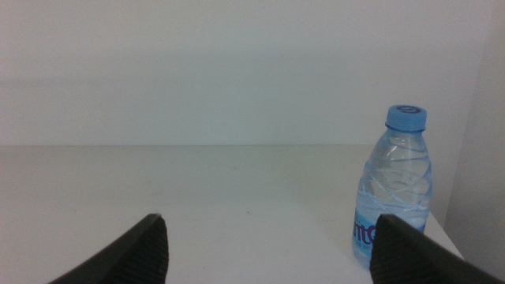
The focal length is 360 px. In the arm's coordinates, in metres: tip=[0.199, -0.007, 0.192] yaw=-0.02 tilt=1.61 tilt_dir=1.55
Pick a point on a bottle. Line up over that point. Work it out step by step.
Bottle: at (395, 181)
Where the gripper would land: below the picture
Gap right in the picture: about 0.115 m
Gap up in the picture: about 0.186 m
Picture right, in the arm's axes = (cos(yaw), sin(yaw)) = (cos(-0.02), sin(-0.02)) = (1.000, -0.020)
Picture up, in the arm's axes = (-sin(yaw), cos(yaw)) = (0.020, 1.000)
Move = gap right * picture right + gap up * picture up = 0.115 * (1.000, -0.020) + 0.186 * (0.020, 1.000) = (0.119, 0.184) m
Target = tip + move = (0.199, -0.007) + (0.119, 0.184) = (0.318, 0.177) m
Distance to move = sqrt(0.119^2 + 0.184^2) = 0.219 m
Already lined up (within 0.02 m)? 0.219 >= 0.02, so no
